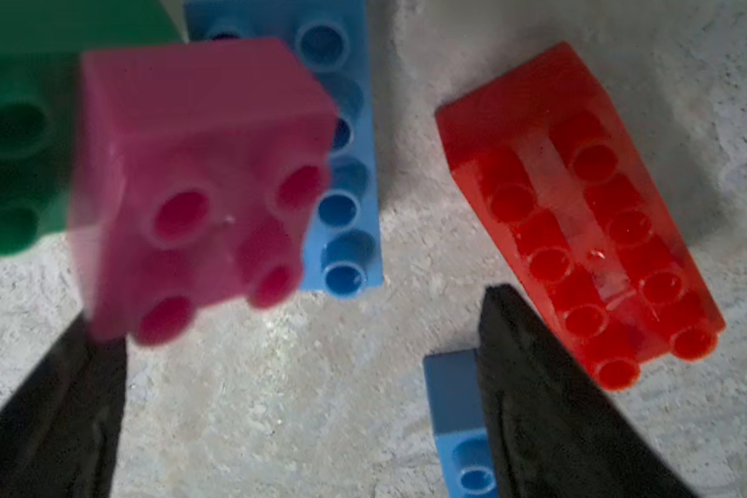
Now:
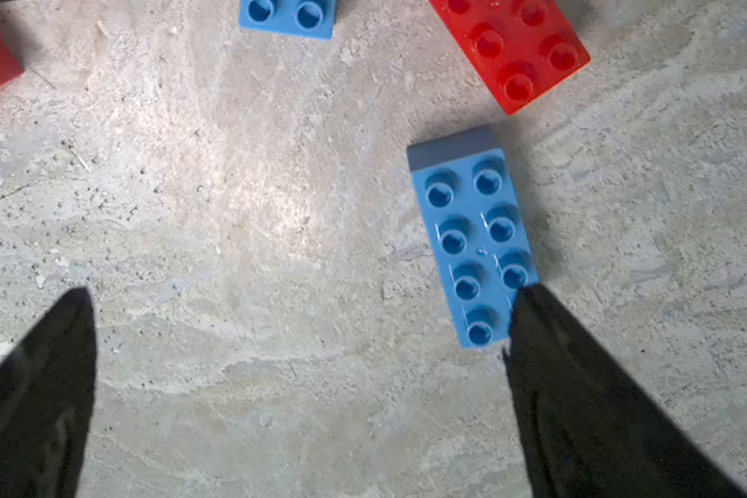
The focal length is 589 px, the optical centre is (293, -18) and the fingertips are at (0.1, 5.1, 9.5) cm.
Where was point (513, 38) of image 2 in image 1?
[617, 305]
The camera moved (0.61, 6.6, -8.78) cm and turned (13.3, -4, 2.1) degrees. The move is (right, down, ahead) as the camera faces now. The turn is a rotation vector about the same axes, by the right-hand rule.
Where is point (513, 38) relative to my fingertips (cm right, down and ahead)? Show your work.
Same point in image 1: (617, 305)
Lens distortion: small
Corrected for the turn = (617, 305) rotated by (-13.3, 4, -2.1) degrees = (757, 519)
Shift in y = 519 - 38 = 481 px
Pixels from centre = 519 - (-18) = 537 px
Depth = (focal length × move down - pixels from centre × move ahead) / shift = (589 × 6.6 - 537 × (-8.78)) / 481 = (3887.4 - (-4714.86)) / 481 = 8602.26 / 481 = 17.9 cm
Right of the camera = (x - centre x) × depth / focal length = (513 - 293) × 17.9 / 589 = 6.7 cm
Down from the camera = (y - centre y) × depth / focal length = (38 - (-18)) × 17.9 / 589 = 1.7 cm
From the fingertips = (right, down, depth) - fingertips = (6.7, 1.7, 17.9) - (0.1, 5.1, 9.5) = (6.6, -3.4, 8.4) cm
Between the fingers? no
